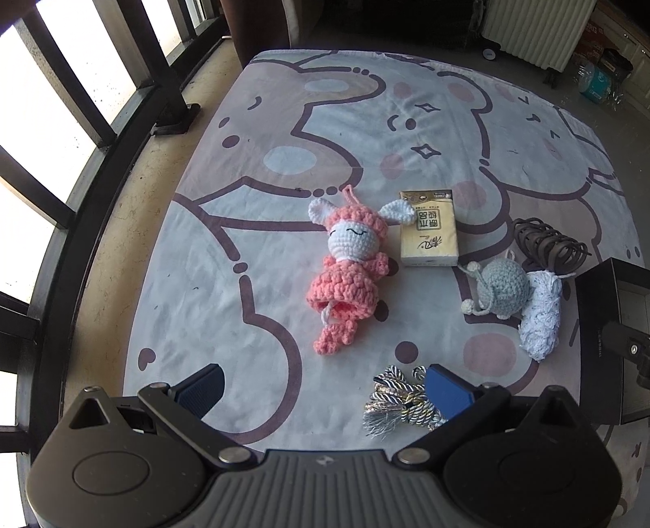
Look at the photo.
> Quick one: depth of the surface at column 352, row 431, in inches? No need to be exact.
10
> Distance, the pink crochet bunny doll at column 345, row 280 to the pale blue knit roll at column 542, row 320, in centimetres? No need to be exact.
19
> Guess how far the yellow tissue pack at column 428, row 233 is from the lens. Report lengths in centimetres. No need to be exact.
26
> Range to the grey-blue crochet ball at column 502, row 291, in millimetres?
231
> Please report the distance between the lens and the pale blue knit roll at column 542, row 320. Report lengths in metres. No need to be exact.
0.23
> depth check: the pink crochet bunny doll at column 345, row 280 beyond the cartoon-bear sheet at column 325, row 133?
no
